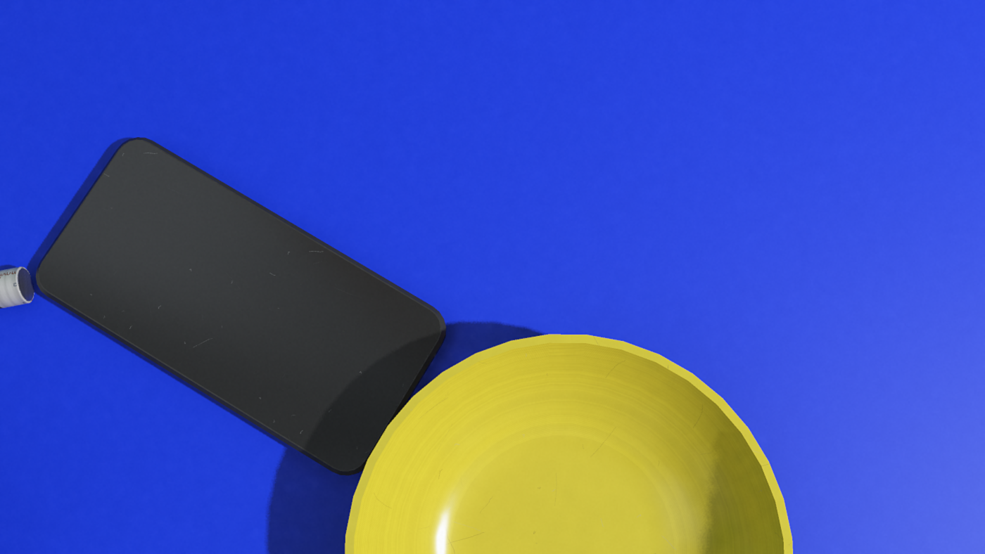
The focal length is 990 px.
In camera coordinates, the point at (819,406) has a depth of 15 inches.
The point at (309,406) lies at a distance from the point at (84,316) of about 4 inches.
In the real scene, the point at (249,374) and the phone seen at (242,304) are separated by 1 inch, point to point.
In the real scene, the point at (819,406) and the point at (169,43) are separated by 12 inches, point to point.
The point at (309,406) sits 15 inches from the camera.
From where the picture was taken, the phone seen at (242,304) is about 15 inches away.
